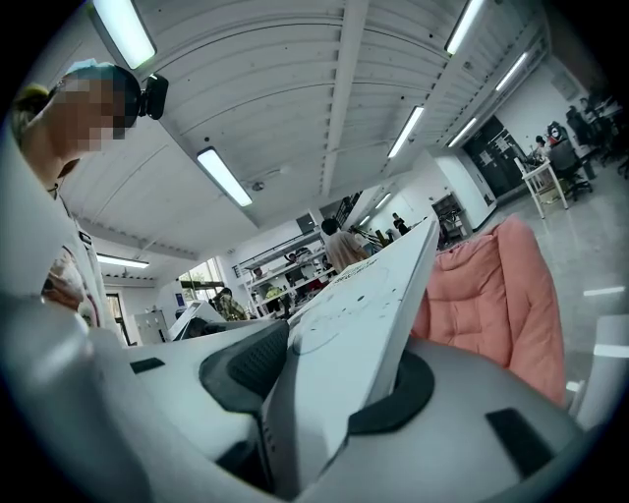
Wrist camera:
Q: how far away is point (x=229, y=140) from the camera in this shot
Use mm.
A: 1547 millimetres
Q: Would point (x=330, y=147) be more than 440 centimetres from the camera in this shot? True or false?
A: False
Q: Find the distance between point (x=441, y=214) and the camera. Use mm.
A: 3521 millimetres
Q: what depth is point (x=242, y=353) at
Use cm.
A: 6.0 centimetres
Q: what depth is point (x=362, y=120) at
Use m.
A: 1.977 metres
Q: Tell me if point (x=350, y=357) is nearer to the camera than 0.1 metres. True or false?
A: True
